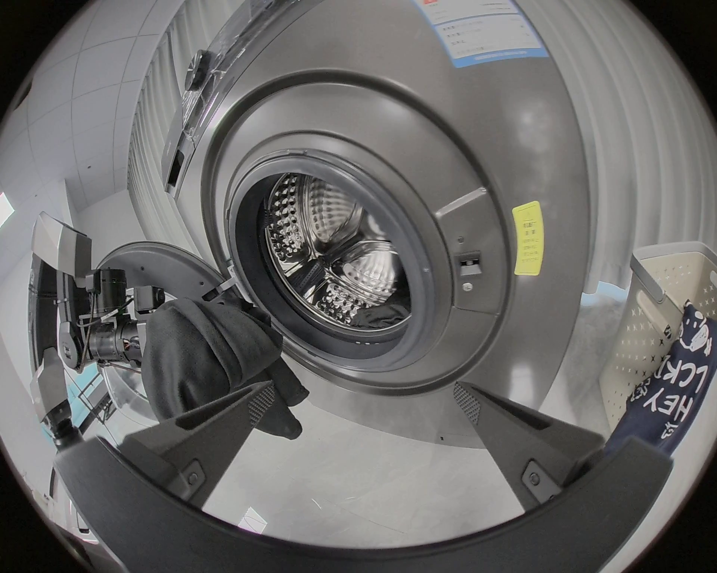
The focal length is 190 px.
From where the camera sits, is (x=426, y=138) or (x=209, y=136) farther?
(x=209, y=136)

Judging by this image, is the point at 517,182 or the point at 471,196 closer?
the point at 517,182

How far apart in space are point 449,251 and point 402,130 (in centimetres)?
9.8

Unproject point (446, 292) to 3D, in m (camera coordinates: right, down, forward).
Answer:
(0.079, 0.006, 0.165)

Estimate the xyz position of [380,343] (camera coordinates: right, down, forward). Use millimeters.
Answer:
(35, 97, 313)

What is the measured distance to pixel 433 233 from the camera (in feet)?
0.48

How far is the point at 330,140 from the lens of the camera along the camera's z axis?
0.14 meters

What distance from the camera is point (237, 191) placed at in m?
0.21

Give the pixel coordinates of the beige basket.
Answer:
(658, 299)

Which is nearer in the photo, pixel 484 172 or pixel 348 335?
pixel 484 172

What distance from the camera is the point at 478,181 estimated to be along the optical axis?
0.351 feet

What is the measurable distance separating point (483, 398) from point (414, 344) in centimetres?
14.5

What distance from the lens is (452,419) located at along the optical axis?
270 mm

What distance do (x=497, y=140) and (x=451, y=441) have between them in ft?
1.66

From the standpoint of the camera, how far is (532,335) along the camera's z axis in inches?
5.46

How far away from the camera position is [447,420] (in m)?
0.28

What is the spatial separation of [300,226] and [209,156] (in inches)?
15.18

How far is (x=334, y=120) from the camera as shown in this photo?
12.6cm
